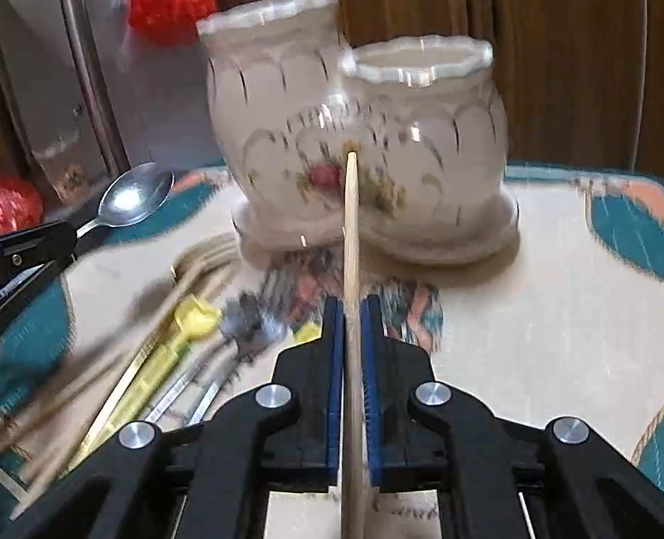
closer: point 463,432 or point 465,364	point 463,432
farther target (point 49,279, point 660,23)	point 660,23
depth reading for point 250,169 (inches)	9.3
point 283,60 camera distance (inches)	7.9
